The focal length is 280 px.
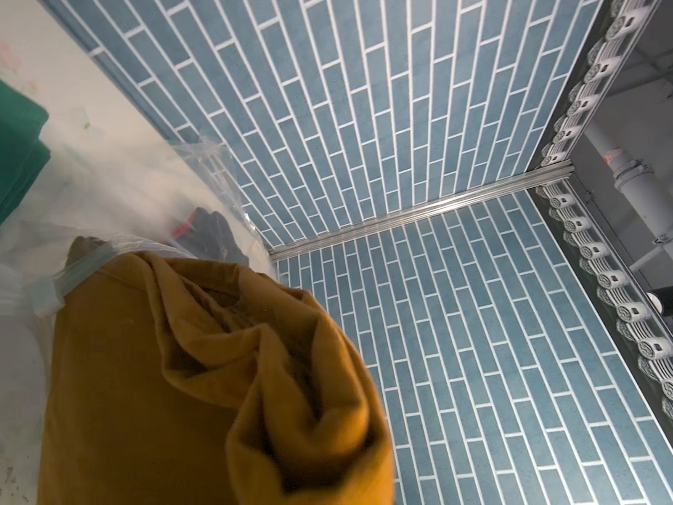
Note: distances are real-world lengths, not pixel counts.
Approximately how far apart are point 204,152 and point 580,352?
98.0 cm

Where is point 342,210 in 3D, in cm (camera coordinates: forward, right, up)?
(91.3, 1.6, 12.2)

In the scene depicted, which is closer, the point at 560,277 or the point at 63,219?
the point at 63,219

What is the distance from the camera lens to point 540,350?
69.2 cm

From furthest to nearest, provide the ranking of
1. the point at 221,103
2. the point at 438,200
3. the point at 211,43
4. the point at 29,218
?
the point at 438,200
the point at 221,103
the point at 211,43
the point at 29,218

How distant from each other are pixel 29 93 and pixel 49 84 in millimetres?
37

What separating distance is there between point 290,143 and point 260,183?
0.146 m

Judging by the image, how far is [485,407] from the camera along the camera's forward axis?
2.189 feet

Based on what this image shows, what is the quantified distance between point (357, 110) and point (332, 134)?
0.251ft

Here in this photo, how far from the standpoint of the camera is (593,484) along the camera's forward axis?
56.5 centimetres

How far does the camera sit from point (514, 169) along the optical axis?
87.5 cm

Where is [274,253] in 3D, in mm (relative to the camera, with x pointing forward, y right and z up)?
(1011, -225, -9)

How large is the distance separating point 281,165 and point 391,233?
0.412 m

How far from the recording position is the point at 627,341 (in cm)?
66.0

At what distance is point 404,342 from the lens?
0.781 m

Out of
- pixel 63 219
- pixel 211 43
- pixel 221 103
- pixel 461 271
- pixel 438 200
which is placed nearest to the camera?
pixel 63 219

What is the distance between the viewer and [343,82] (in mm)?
581

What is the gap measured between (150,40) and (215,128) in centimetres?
16.7

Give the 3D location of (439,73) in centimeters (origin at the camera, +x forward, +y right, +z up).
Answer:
(59.8, 20.4, 33.4)

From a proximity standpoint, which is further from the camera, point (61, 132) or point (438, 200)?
point (438, 200)

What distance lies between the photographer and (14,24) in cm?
35.4

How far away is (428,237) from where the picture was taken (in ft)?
2.954

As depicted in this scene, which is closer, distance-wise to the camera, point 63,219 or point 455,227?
point 63,219
